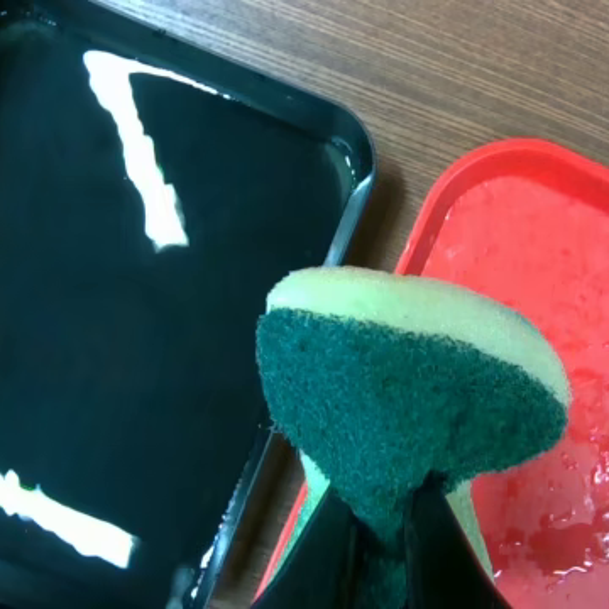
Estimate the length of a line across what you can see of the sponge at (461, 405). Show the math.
Real size: about 4.4 cm
Edge pixels: (302, 453), (564, 375)
Size in pixels = sqrt((564 - 302)^2 + (453 - 375)^2) = 273 px
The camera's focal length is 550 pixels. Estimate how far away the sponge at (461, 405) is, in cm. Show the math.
Distance from the camera = focal length * real size / size in pixels = 550 * 4.4 / 273 = 8.9 cm
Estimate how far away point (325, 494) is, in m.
0.08
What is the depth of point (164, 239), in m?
0.25
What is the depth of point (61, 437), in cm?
25.2
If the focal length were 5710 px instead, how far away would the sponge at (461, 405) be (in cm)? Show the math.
Distance from the camera = focal length * real size / size in pixels = 5710 * 4.4 / 273 = 92.0 cm
